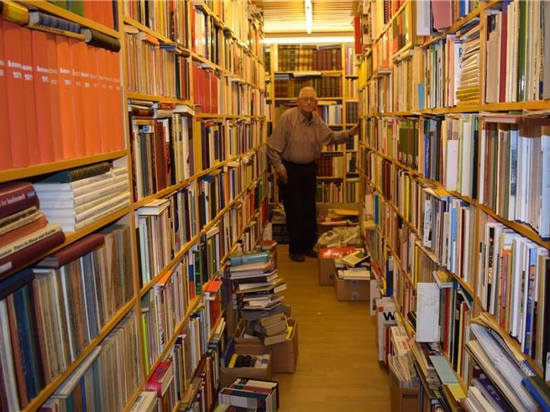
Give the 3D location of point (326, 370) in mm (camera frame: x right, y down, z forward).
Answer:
(332, 1063, 3405)

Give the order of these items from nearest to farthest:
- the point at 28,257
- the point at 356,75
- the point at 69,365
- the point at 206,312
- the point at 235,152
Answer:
1. the point at 28,257
2. the point at 69,365
3. the point at 206,312
4. the point at 235,152
5. the point at 356,75

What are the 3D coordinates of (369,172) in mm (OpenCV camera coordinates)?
(949, -336, 5253)

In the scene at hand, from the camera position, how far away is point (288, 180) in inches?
227

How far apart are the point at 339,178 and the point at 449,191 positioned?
5121 mm

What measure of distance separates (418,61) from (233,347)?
2036mm

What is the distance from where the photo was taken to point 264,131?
6.37m

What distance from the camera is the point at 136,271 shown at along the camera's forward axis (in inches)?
68.8

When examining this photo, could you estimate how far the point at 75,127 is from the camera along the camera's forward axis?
132cm

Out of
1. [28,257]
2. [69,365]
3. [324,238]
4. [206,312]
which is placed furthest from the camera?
[324,238]

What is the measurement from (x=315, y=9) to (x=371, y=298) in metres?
3.66

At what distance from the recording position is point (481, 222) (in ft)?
5.39

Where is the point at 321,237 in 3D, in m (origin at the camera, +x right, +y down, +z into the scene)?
(0.50, 0.34, 5.71)

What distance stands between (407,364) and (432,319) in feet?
1.80

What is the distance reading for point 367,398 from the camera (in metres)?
3.03

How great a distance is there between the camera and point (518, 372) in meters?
1.34

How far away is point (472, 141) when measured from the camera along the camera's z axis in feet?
5.62

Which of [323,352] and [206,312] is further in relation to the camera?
[323,352]

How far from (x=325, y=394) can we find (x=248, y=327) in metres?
0.80

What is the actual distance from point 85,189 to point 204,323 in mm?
1546

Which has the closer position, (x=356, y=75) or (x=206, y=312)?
(x=206, y=312)

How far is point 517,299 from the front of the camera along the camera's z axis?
1306 millimetres

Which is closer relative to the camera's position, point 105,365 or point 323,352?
point 105,365
